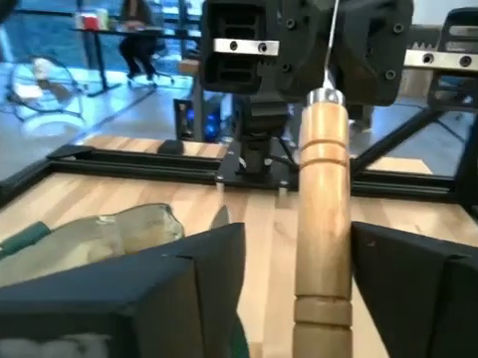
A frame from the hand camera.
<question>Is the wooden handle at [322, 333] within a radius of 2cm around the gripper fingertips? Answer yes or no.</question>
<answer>no</answer>
